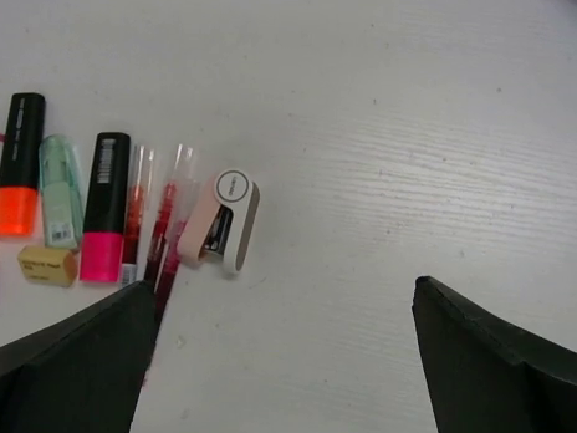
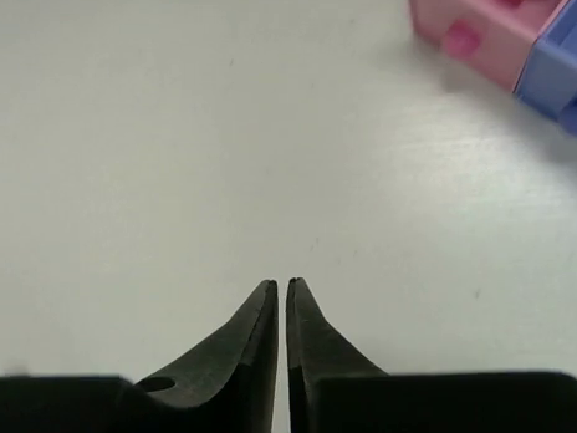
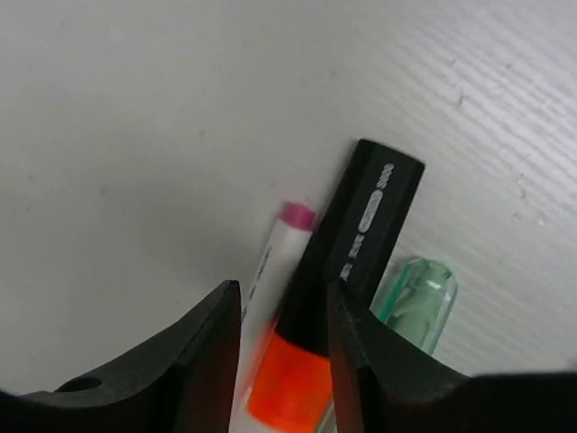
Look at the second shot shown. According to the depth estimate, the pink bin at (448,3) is 25.1cm from the camera.
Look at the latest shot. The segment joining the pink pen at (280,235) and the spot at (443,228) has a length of 5.7cm.
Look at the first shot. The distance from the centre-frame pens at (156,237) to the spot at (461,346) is 26.4cm.
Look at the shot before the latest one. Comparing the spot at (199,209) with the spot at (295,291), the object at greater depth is the spot at (199,209).
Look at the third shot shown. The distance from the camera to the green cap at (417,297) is 16.4cm.
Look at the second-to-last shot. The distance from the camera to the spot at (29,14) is 40.3cm.
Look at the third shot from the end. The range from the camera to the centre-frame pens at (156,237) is 33.5cm.
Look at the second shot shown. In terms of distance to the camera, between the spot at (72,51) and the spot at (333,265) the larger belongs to the spot at (72,51).
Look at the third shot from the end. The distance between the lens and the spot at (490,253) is 31.9cm.
